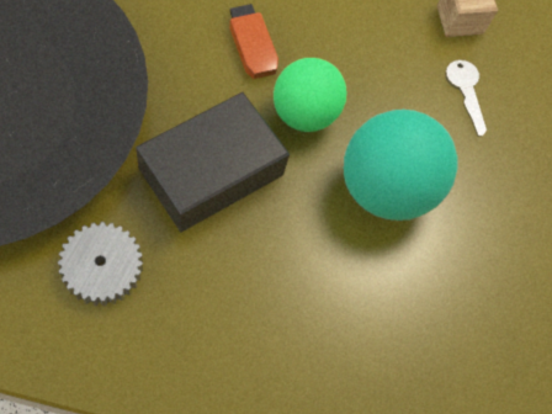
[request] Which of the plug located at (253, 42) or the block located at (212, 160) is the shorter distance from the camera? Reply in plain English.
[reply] Going with the block.
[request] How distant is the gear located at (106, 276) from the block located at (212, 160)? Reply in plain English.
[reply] About 8.0 cm, straight-line.
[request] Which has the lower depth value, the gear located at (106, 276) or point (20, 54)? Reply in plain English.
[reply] Closer: the gear located at (106, 276)
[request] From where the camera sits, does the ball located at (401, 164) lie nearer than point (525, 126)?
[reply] yep
